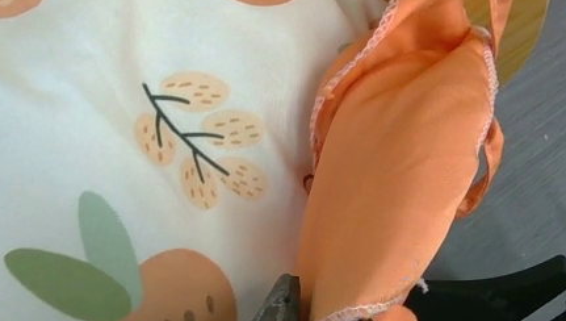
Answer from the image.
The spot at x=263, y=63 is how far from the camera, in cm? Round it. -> 19 cm
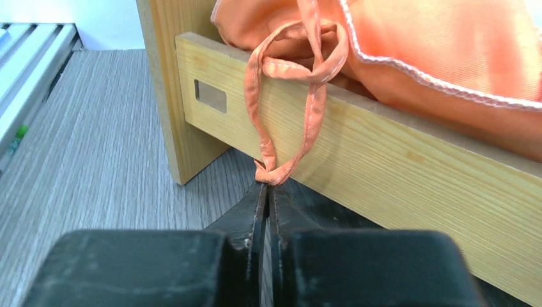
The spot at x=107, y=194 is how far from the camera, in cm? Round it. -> 18 cm
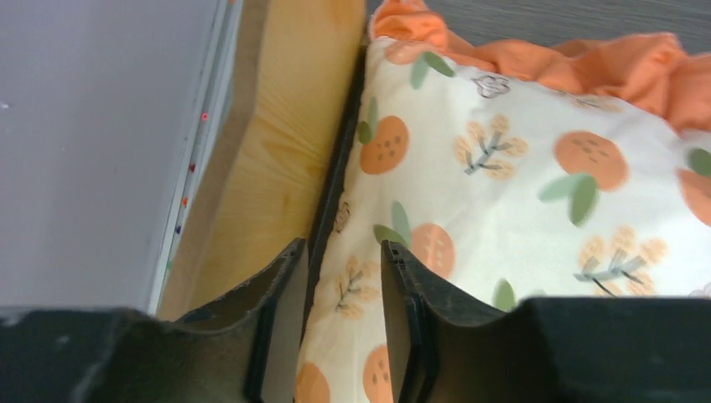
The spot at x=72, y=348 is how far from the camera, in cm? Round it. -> 3 cm
